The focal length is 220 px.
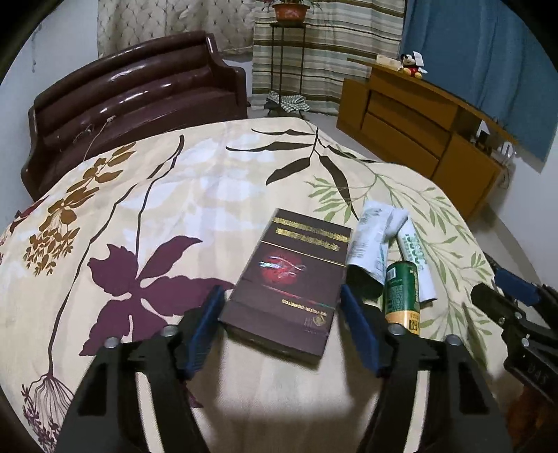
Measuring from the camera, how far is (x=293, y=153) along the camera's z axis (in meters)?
0.26

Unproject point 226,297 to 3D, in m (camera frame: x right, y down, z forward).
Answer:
(-0.034, 0.039, 0.124)

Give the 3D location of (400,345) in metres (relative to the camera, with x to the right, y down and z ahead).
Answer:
(0.045, 0.042, 0.064)

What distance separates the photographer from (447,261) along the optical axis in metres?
0.14

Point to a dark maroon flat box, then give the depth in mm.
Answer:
(293,278), 114 mm

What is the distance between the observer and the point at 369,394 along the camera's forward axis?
0.293ft

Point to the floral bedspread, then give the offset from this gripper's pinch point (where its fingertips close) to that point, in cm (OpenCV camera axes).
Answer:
(139, 194), offset (-14.6, -7.5, 5.0)

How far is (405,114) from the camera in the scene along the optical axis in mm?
1016

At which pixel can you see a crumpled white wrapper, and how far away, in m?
[369,240], 0.125 m

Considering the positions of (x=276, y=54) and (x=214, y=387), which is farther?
(x=276, y=54)

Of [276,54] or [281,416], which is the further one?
[276,54]

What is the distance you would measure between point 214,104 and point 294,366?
5.555 feet

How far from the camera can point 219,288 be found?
0.11 meters

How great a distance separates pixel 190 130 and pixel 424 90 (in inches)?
48.57

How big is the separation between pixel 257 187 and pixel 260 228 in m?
0.05

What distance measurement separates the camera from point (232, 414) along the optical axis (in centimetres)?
8.1

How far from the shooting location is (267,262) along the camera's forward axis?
4.73 inches

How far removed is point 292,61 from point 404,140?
1214mm

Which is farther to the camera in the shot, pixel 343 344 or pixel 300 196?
pixel 300 196

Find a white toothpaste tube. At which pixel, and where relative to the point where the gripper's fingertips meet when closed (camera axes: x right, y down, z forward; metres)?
(414,254), offset (0.103, -0.020, 0.012)

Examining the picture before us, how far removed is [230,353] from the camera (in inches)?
4.07
